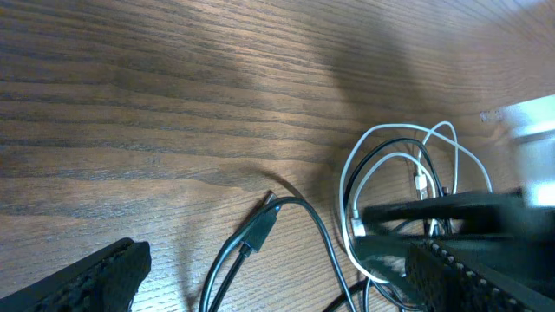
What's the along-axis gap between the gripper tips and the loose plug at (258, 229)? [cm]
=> Approximately 7.7 centimetres.
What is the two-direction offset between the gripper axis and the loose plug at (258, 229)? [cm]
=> To line the gripper up with the loose plug at (258, 229) in its own frame, it should move 1.3 centimetres left and 5.5 centimetres down.
